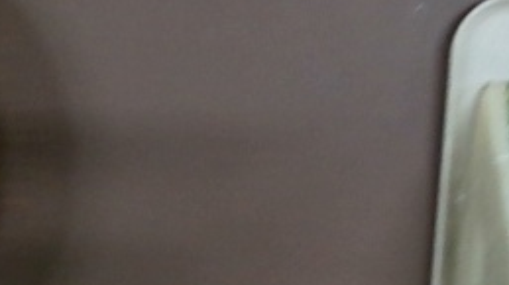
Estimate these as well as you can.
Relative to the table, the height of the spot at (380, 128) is 0.0 cm.
